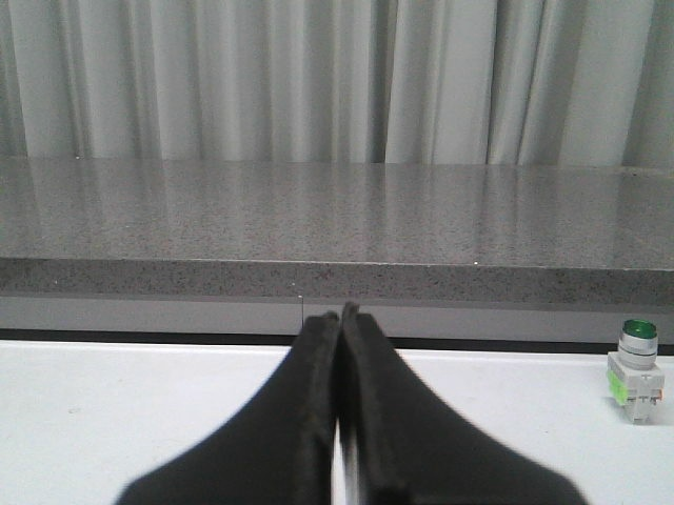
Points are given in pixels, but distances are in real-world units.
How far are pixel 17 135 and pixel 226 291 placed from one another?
0.909 meters

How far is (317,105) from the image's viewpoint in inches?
43.43

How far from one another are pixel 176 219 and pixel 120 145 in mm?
576

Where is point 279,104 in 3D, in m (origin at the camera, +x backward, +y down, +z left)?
(-1.112, -0.268, 0.125)

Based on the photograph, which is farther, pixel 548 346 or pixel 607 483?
pixel 548 346

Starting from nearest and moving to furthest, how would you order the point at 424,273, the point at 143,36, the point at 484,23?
the point at 424,273, the point at 484,23, the point at 143,36

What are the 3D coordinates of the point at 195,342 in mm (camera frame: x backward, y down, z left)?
(-560, 123, 154)

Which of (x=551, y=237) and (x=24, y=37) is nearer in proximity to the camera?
(x=551, y=237)

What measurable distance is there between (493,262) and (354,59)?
0.679 m

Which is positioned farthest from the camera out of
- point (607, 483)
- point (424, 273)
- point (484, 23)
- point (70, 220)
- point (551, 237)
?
point (484, 23)

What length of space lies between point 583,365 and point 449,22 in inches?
29.54

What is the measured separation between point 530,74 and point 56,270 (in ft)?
3.030

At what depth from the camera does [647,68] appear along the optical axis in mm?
1079

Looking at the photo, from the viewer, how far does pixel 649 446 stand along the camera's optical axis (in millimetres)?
402

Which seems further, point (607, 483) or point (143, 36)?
point (143, 36)

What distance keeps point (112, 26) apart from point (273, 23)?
0.338 metres

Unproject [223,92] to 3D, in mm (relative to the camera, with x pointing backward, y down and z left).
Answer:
(-1100, -291, 242)

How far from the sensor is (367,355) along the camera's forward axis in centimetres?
10.0

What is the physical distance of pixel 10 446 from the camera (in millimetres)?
403

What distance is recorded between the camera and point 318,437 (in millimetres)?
74

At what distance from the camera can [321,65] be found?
3.566ft

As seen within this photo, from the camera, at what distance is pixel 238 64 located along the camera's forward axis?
3.530 ft

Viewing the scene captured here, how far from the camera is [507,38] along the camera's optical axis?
1.041 m
